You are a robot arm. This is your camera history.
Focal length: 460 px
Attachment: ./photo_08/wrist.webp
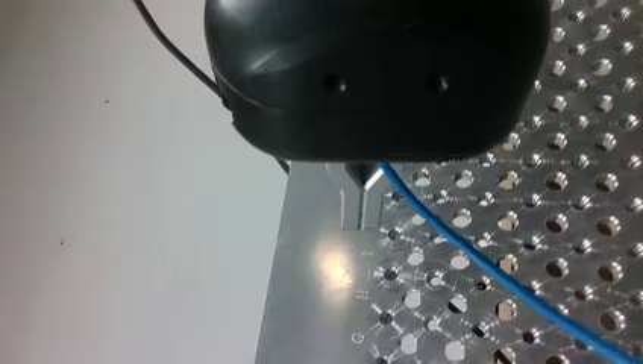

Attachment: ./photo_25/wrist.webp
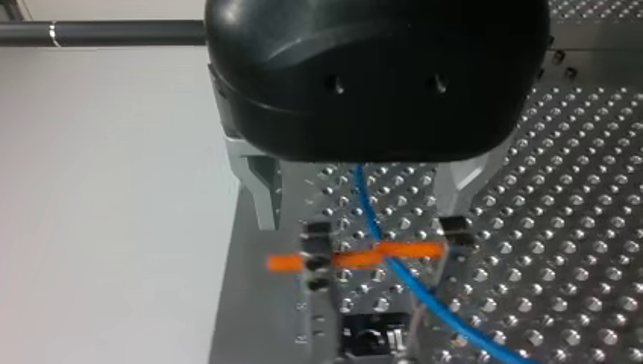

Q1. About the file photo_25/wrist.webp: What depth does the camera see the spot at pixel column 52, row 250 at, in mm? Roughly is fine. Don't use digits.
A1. Three hundred thirteen millimetres.

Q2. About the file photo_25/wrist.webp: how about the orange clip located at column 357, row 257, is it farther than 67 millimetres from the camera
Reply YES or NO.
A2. YES.

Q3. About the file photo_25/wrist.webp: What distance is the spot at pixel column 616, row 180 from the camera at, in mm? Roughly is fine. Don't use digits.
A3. Three hundred thirty-four millimetres.

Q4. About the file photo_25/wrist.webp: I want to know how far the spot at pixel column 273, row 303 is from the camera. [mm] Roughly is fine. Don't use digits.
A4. Two hundred sixty-three millimetres.

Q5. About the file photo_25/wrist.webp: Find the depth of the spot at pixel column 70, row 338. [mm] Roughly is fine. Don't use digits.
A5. Two hundred sixty-six millimetres.

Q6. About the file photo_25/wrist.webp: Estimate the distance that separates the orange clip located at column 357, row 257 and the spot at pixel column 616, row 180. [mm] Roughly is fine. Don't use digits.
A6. Three hundred twenty millimetres.

